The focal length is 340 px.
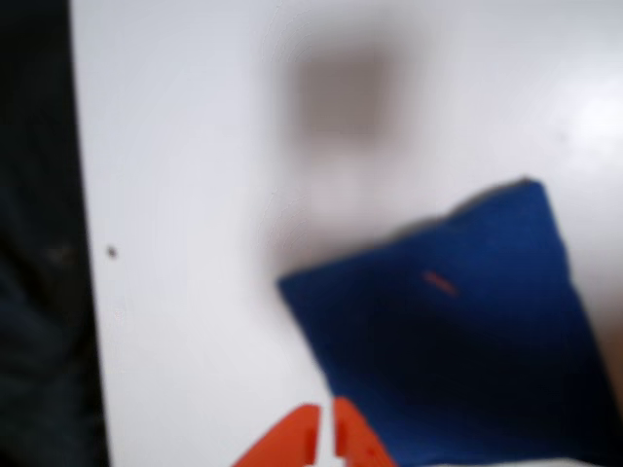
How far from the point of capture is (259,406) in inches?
7.92

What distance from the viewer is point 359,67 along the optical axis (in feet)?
0.382

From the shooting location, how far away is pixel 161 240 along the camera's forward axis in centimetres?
18.9

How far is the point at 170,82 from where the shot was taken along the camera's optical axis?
149 millimetres

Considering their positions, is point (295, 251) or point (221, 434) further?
point (221, 434)

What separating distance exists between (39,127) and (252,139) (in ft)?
0.755

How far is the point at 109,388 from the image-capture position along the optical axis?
0.276 meters

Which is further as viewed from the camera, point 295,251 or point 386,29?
point 295,251

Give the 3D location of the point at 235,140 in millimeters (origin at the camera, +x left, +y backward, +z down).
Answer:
(32, -146, -42)

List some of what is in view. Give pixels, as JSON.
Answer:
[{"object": "bag", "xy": [457, 341]}]

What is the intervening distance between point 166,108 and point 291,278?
97 millimetres

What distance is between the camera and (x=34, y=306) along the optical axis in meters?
0.332

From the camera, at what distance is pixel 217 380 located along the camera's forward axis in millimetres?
214

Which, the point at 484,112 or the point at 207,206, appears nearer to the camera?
the point at 484,112

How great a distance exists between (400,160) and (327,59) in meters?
0.044

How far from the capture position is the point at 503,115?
0.106 m

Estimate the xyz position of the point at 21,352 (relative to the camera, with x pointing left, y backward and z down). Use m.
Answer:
(0.308, -0.357, 0.123)

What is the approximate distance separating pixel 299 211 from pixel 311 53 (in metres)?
0.060
